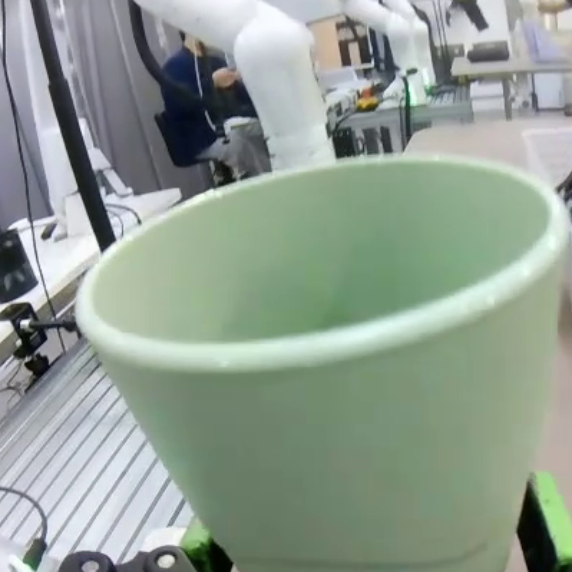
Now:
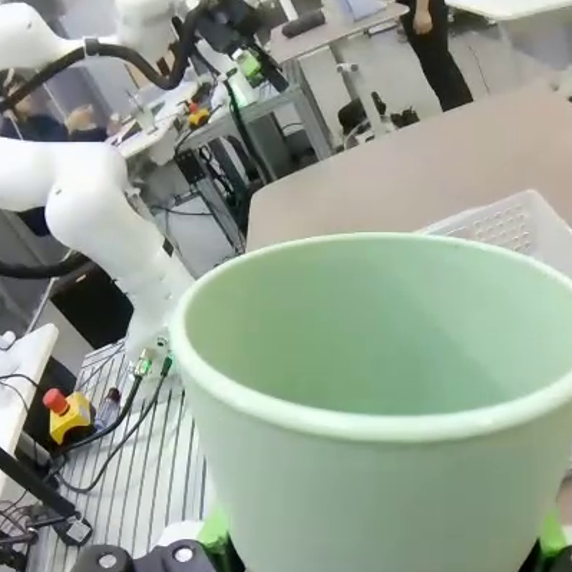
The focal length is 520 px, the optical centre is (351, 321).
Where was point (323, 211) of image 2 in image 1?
[485, 144]
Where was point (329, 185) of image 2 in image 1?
[494, 133]
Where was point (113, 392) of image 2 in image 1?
hidden
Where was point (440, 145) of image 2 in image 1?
out of view
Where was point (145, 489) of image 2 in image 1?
hidden
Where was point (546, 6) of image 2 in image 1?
out of view
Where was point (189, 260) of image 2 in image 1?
hidden
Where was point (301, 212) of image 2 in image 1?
[464, 142]
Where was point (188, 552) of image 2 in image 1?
on the gripper
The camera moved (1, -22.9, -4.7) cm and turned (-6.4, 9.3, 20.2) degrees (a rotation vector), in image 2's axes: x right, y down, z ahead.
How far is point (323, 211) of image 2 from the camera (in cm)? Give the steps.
In image 1: (485, 144)
Lens distortion: too large to triangulate
Depth ~ 80.1 cm
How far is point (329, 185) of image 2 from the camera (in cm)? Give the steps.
In image 1: (494, 133)
Lens distortion: too large to triangulate
Depth ~ 85.9 cm
